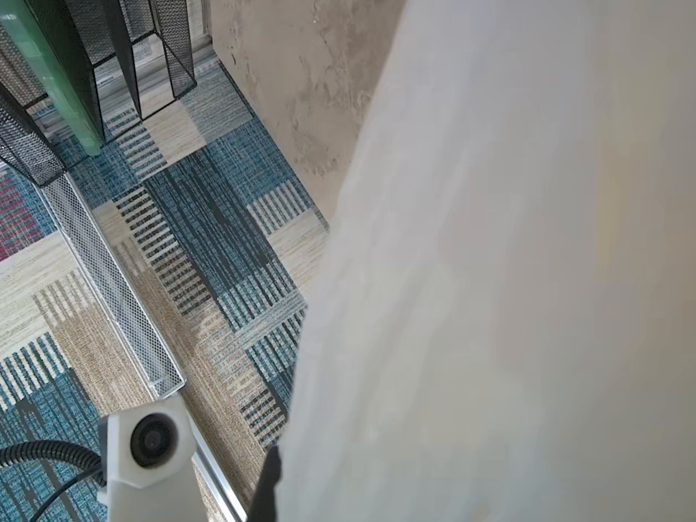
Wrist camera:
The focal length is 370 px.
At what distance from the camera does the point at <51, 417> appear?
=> The depth is 54.9 cm.
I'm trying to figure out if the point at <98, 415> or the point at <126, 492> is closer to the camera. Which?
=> That would be the point at <126, 492>.
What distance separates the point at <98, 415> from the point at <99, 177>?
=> Best guess: 40.0 cm.
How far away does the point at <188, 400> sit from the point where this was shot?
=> That's 62.7 cm.
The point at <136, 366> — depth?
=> I'd say 60.4 cm.
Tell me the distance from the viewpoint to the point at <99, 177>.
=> It's 63.5 cm away.
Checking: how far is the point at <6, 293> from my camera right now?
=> It's roughly 55.4 cm from the lens.
